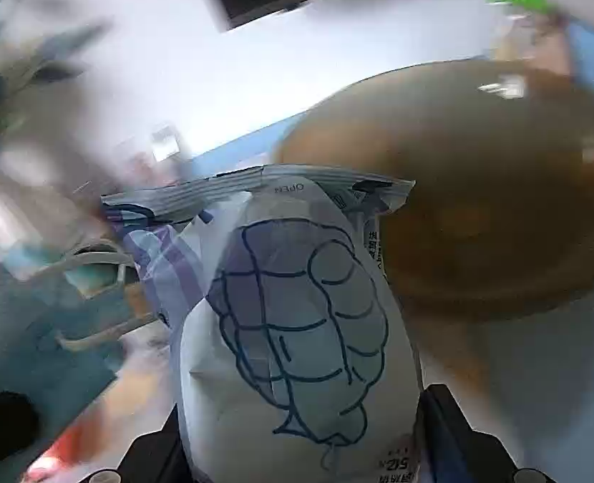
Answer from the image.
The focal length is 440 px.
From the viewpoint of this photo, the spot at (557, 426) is 0.20 m away.
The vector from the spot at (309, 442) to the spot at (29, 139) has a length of 0.59 m.
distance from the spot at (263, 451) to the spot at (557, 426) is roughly 0.20 m
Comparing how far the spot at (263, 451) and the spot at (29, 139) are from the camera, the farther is the spot at (29, 139).
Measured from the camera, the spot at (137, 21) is 0.44 m away.
